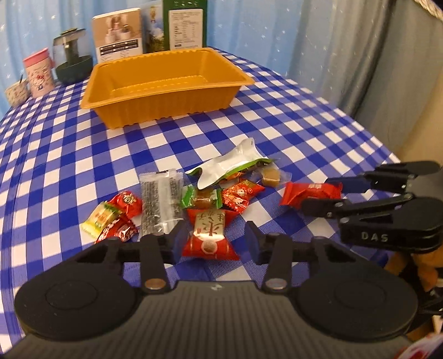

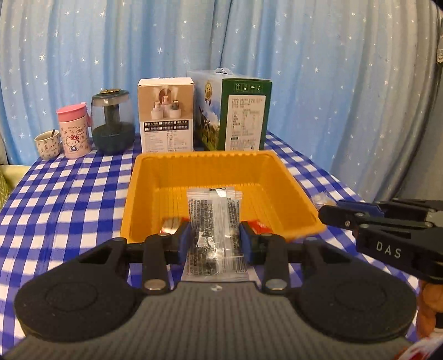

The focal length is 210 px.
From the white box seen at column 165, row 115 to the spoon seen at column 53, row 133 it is 33 centimeters.
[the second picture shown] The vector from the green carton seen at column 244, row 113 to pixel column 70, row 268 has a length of 44 centimeters.
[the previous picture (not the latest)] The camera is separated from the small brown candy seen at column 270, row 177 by 24 centimeters.
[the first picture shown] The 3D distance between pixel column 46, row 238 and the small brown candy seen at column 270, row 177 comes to 28 centimeters.
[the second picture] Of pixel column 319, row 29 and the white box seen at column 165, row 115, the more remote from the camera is pixel column 319, row 29.
